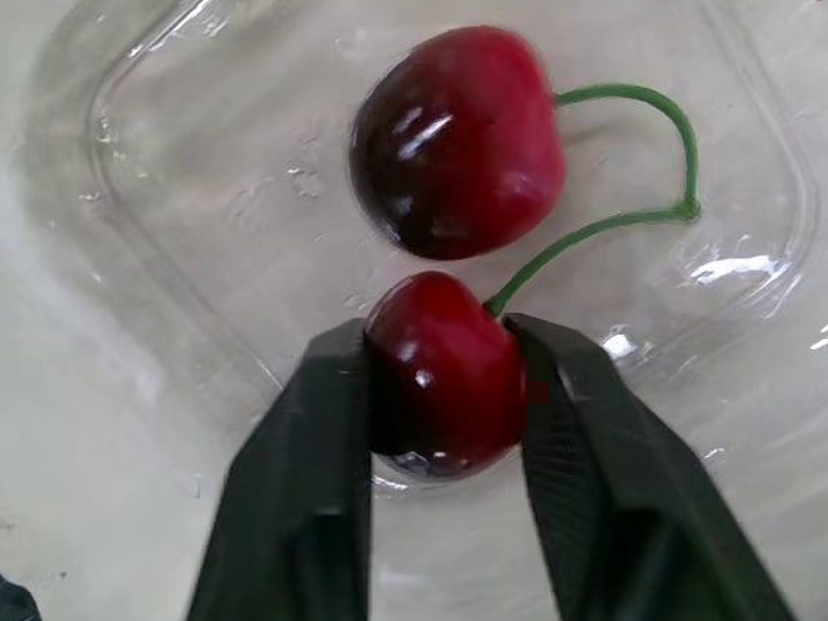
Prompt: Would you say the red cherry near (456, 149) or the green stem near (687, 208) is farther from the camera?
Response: The green stem

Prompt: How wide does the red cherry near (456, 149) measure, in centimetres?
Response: 3.4 cm

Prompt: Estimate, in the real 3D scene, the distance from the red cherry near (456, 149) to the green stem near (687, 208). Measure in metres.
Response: 0.050 m

